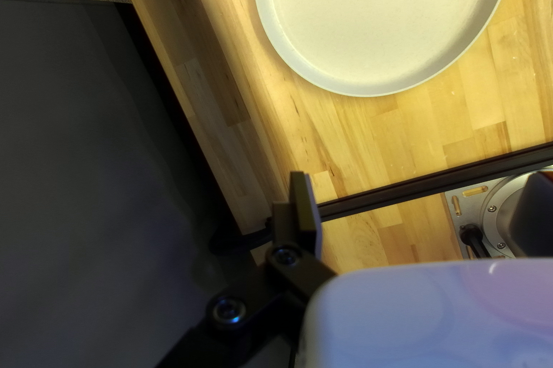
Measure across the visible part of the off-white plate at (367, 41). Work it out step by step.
Real size ≈ 21.4 cm
Edges: (271, 43), (472, 43)
Size in the image = 472 - 271 = 201 px
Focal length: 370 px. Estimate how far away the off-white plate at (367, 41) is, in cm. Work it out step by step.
Depth = focal length * real size / size in the image = 370 * 21.4 / 201 = 39.4 cm
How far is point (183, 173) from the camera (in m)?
0.659
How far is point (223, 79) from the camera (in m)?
0.471
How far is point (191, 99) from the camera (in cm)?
49.0
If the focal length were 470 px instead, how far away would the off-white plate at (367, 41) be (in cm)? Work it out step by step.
Depth = focal length * real size / size in the image = 470 * 21.4 / 201 = 50.0 cm
